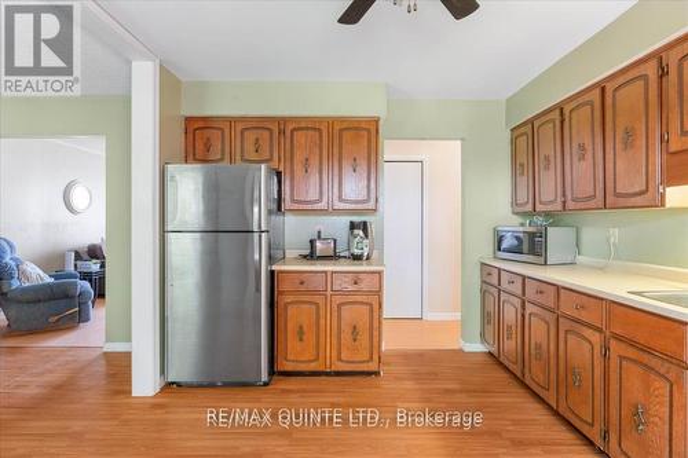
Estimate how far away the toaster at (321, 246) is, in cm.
350.8
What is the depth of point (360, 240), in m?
3.46
